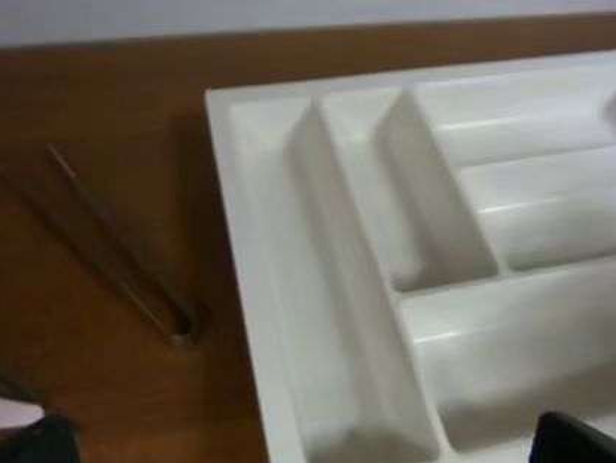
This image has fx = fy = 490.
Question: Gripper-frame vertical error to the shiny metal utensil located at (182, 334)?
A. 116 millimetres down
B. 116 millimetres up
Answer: A

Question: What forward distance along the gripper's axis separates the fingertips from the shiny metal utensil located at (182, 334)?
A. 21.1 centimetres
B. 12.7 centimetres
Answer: A

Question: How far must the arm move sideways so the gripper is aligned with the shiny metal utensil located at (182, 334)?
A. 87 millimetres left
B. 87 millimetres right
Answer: A

